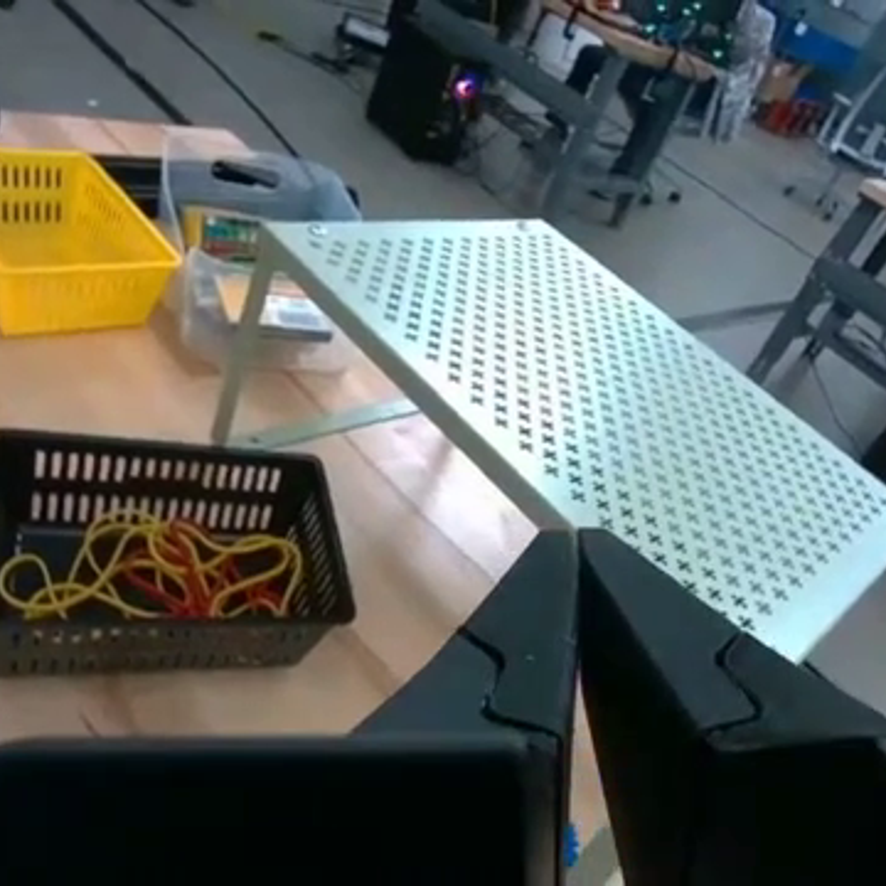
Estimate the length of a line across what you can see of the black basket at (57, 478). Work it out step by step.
True span ≈ 10.9 cm
Edges: (151, 444), (151, 670)
Apparent span = 670 - 444 = 226 px
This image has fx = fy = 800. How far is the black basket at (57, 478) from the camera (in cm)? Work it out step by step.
Depth = focal length × true span / apparent span = 800 × 10.9 / 226 = 38.6 cm
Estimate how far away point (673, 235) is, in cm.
411.0
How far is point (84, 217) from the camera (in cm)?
58.3
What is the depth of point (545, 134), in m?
3.609
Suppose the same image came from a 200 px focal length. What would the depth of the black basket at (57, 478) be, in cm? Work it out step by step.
Depth = focal length × true span / apparent span = 200 × 10.9 / 226 = 9.6 cm
